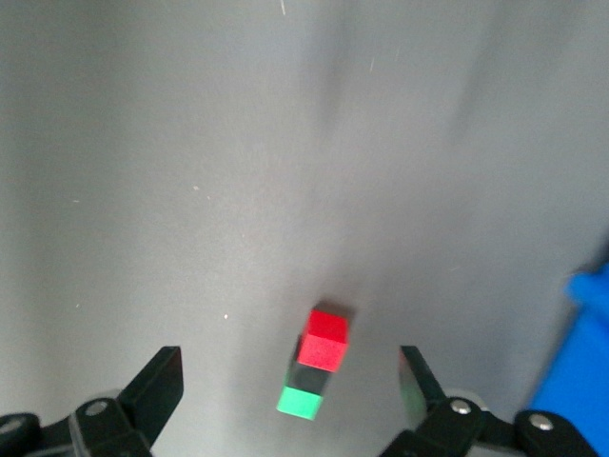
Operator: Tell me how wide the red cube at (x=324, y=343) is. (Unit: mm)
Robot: 39 mm
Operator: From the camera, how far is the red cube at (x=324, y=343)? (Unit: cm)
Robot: 30.5 cm
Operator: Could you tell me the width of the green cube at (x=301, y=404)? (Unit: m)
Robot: 0.037 m
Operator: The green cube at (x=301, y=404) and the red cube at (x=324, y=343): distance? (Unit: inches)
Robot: 3.2 in
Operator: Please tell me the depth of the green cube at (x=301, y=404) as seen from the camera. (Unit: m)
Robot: 0.342 m
